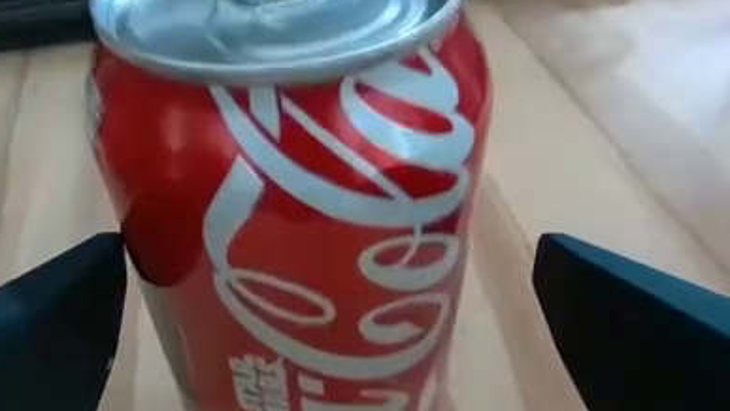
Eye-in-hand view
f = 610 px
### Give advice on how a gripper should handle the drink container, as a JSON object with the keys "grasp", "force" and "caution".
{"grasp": "close the jaws evenly on opposite sides of the body", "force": "gentle but firm", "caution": "avoid denting the thin metal, and keep it upright in case it holds liquid"}

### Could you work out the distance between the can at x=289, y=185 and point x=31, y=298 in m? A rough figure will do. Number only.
0.04

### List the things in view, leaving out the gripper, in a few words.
Red soda can, pale wooden surface, dark object at the top left edge

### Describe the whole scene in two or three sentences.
A red Coca-Cola can with white script lettering and a silver top stands on a pale wooden surface. Two dark gripper jaws reach in from the left and right, with the can between them. Part of a dark object shows at the top left edge.

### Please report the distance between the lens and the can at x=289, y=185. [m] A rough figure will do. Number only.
0.07

